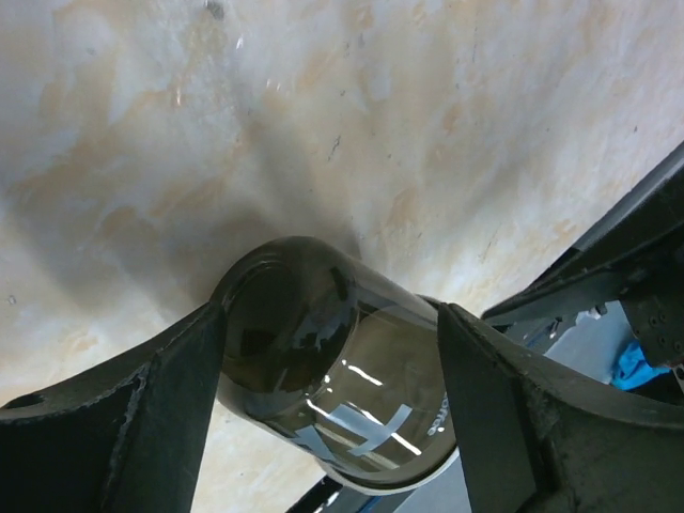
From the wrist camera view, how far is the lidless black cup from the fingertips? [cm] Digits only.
2.0
